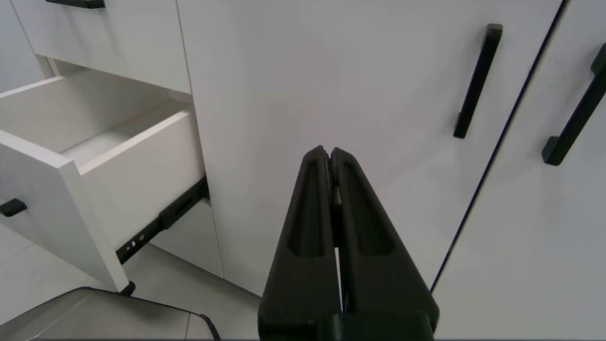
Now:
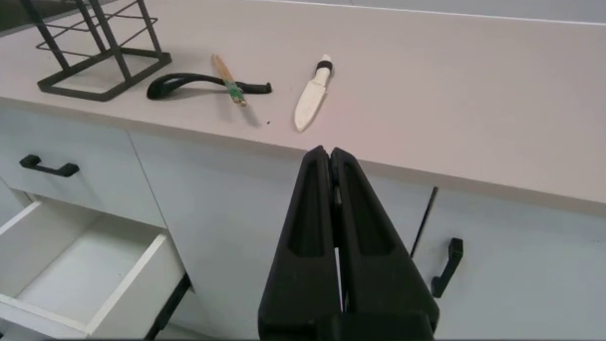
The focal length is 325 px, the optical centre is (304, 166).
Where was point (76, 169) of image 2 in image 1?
[101, 4]
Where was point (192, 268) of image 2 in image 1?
[212, 167]
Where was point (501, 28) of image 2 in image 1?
out of view
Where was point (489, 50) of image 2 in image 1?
out of view
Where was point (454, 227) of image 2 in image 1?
[602, 44]
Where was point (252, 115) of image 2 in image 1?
out of view
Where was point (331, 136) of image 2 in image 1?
out of view
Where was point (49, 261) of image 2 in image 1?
[61, 149]
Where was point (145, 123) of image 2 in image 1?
out of view
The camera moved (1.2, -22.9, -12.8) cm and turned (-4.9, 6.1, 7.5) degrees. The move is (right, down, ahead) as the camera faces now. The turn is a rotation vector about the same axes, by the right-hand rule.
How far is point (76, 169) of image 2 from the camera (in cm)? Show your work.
Match in image 1: (101, 4)
Lens distortion: small
With the camera's turn undone = (101, 4) rotated by (4.9, -6.1, -7.5) degrees = (13, -13)
Shift in y = -13 − 169 = -182 px
Pixels from centre = -13 − 166 = -179 px
Depth = (focal length × move down − pixels from centre × move ahead) / shift = (325 × (-22.9) − (-179) × (-12.8)) / (-182) = (-7442.5 − 2291.2) / (-182) = -9733.7 / (-182) = 53.5 cm
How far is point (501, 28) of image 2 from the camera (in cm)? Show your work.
Match in image 1: out of view, so can't triangulate
Depth by eye ≈ 72.1 cm
